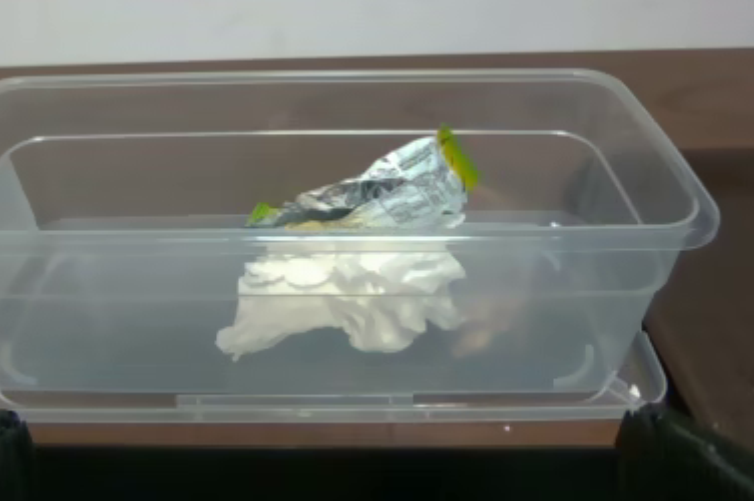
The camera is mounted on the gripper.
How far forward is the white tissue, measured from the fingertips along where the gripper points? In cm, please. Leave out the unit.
13.7

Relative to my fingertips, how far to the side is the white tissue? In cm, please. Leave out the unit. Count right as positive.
2.0

